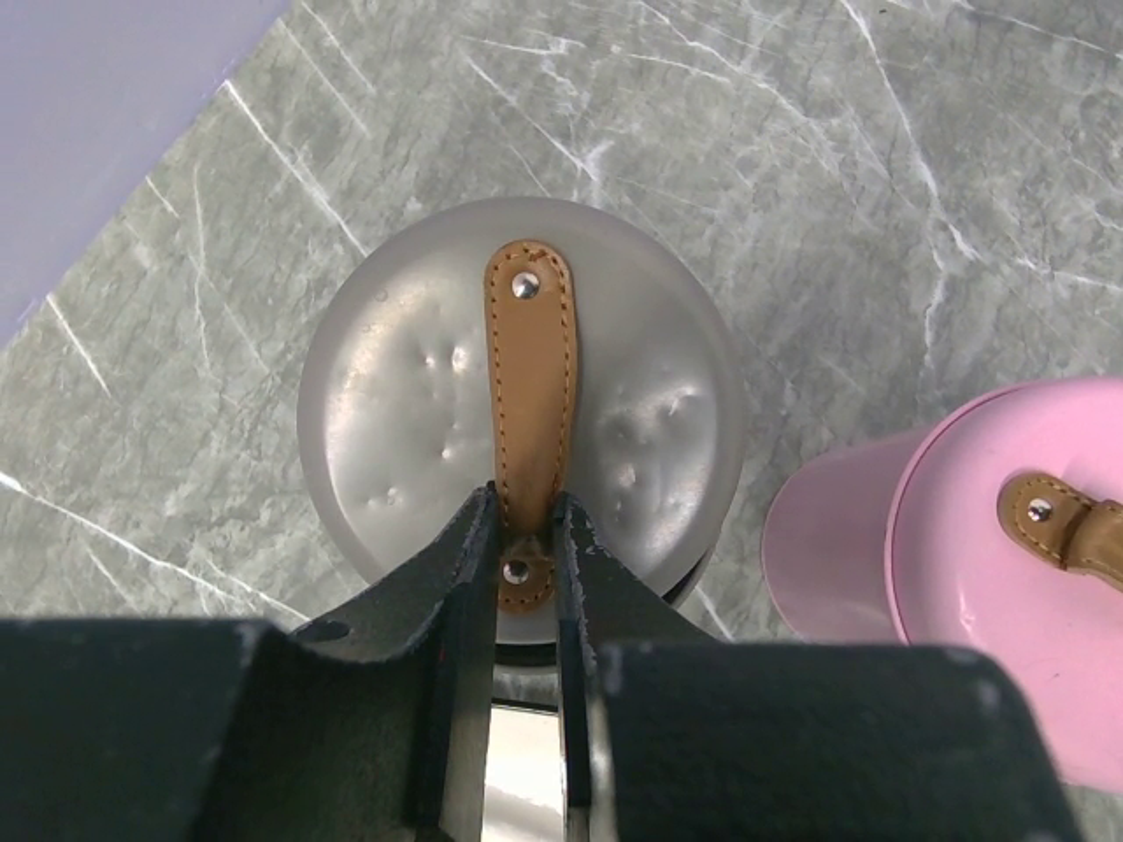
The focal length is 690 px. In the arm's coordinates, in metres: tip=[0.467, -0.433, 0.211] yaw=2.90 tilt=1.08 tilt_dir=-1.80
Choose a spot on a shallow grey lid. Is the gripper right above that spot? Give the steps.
Shallow grey lid: pixel (395, 399)
Spot straight below the gripper: (531, 506)
Error right in the picture ≈ -0.032 m
Error up in the picture ≈ 0.024 m
Picture right, in the arm's axes = (cos(yaw), sin(yaw)) = (cos(2.90), sin(2.90)) = (-0.971, 0.239)
Picture up, in the arm's axes = (-sin(yaw), cos(yaw)) = (-0.239, -0.971)
Move = error right × picture right + error up × picture up = -0.032 × (-0.971, 0.239) + 0.024 × (-0.239, -0.971) = (0.025, -0.031) m
Target = tip + move = (0.467, -0.433) + (0.025, -0.031) = (0.492, -0.464) m
Distance to move = √(0.025² + (-0.031)²) = 0.040 m
Lined up (within 0.02 m)? 0.040 ≥ 0.02, so no
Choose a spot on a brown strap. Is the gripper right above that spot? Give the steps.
Brown strap: pixel (1071, 530)
Spot straight below the gripper: (531, 506)
Error right in the picture ≈ 0.130 m
Error up in the picture ≈ -0.003 m
Picture right, in the arm's axes = (cos(yaw), sin(yaw)) = (cos(2.90), sin(2.90)) = (-0.971, 0.239)
Picture up, in the arm's axes = (-sin(yaw), cos(yaw)) = (-0.239, -0.971)
Move = error right × picture right + error up × picture up = 0.130 × (-0.971, 0.239) + (-0.003) × (-0.239, -0.971) = (-0.126, 0.034) m
Target = tip + move = (0.467, -0.433) + (-0.126, 0.034) = (0.341, -0.399) m
Distance to move = √((-0.126)² + 0.034²) = 0.131 m
Lined up (within 0.02 m)? 0.131 ≥ 0.02, so no
